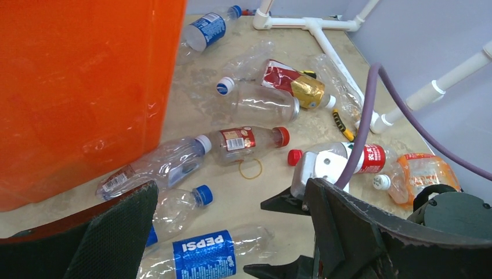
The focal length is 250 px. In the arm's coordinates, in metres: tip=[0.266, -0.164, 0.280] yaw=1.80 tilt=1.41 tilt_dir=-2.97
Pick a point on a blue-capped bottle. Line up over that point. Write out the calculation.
Blue-capped bottle: at (181, 203)
Going straight down, the gripper lands at: (190, 245)
Offset right in the picture ~ -0.016 m
Offset up in the picture ~ 0.061 m
Picture right, in the arm's axes = (cos(yaw), sin(yaw)) = (cos(1.80), sin(1.80)) = (-0.227, 0.974)
Picture up, in the arm's axes = (-sin(yaw), cos(yaw)) = (-0.974, -0.227)
Move = offset right * picture right + offset up * picture up = -0.016 * (-0.227, 0.974) + 0.061 * (-0.974, -0.227) = (-0.056, -0.029) m
Goal = tip + move = (0.266, -0.164) + (-0.056, -0.029) = (0.210, -0.193) m
Length of the move = sqrt((-0.056)**2 + (-0.029)**2) = 0.063 m
Already lined up (within 0.02 m)? 0.063 >= 0.02, so no
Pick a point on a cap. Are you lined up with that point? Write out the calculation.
Cap: at (226, 84)
Going straight down, the gripper lands at: (190, 245)
Offset right in the picture ~ 0.033 m
Offset up in the picture ~ 0.291 m
Picture right, in the arm's axes = (cos(yaw), sin(yaw)) = (cos(1.80), sin(1.80)) = (-0.227, 0.974)
Picture up, in the arm's axes = (-sin(yaw), cos(yaw)) = (-0.974, -0.227)
Move = offset right * picture right + offset up * picture up = 0.033 * (-0.227, 0.974) + 0.291 * (-0.974, -0.227) = (-0.291, -0.034) m
Goal = tip + move = (0.266, -0.164) + (-0.291, -0.034) = (-0.025, -0.198) m
Length of the move = sqrt((-0.291)**2 + (-0.034)**2) = 0.293 m
Lined up (within 0.02 m)? 0.293 >= 0.02, so no
